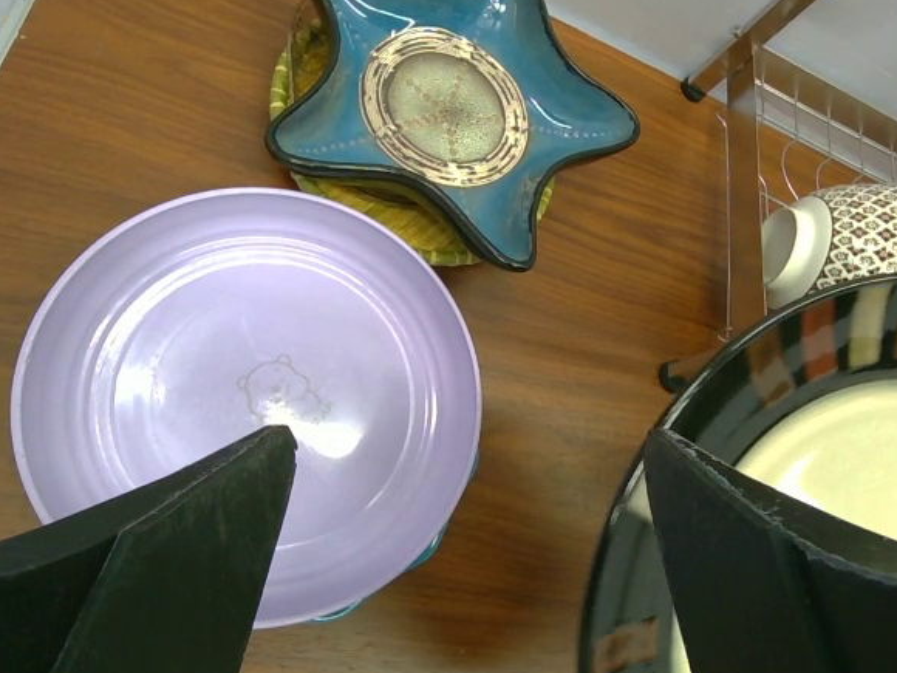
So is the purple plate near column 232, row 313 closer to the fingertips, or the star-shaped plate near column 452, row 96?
The purple plate.
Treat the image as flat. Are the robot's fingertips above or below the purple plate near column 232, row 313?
Below.
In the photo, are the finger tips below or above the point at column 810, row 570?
Above.
